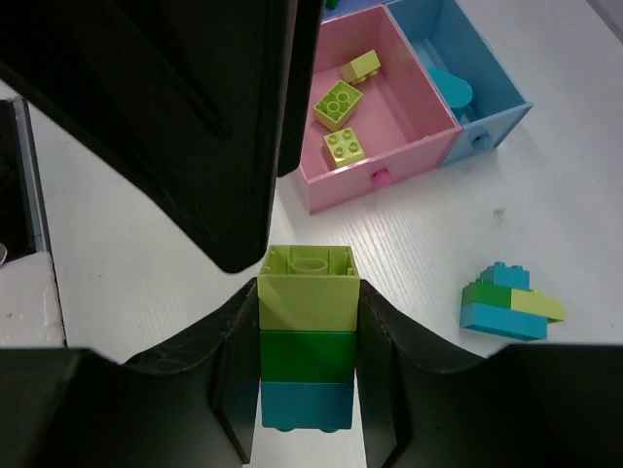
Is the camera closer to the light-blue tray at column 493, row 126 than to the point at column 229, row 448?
No
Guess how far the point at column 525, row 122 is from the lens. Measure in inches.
Roughly 16.8 in.
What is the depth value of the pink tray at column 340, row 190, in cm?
I'd estimate 36.3 cm.
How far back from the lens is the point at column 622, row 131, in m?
That's 0.423 m.
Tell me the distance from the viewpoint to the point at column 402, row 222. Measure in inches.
15.3 in.
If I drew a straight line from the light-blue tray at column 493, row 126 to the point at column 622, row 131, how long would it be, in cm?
I get 19.0 cm.
